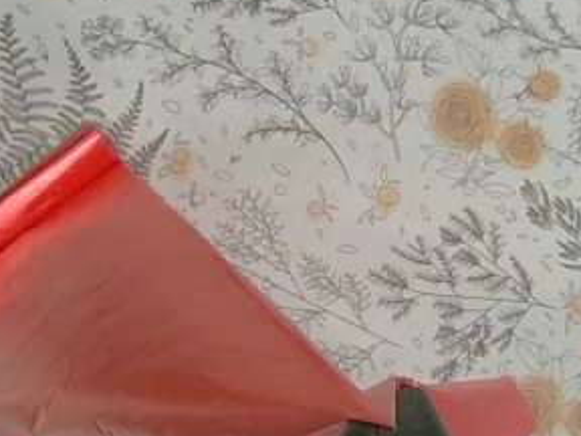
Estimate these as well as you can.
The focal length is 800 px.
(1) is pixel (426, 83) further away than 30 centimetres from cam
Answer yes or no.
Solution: Yes
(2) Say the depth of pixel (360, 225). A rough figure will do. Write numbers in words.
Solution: Forty-six centimetres
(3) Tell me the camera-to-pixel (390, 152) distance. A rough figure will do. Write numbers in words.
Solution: Forty-six centimetres
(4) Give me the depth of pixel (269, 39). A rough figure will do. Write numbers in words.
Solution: Forty-six centimetres
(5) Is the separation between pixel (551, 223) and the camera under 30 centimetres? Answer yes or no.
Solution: No
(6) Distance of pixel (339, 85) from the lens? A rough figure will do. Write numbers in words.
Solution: Forty-six centimetres
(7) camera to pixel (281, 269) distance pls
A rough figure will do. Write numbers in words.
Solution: Forty-five centimetres
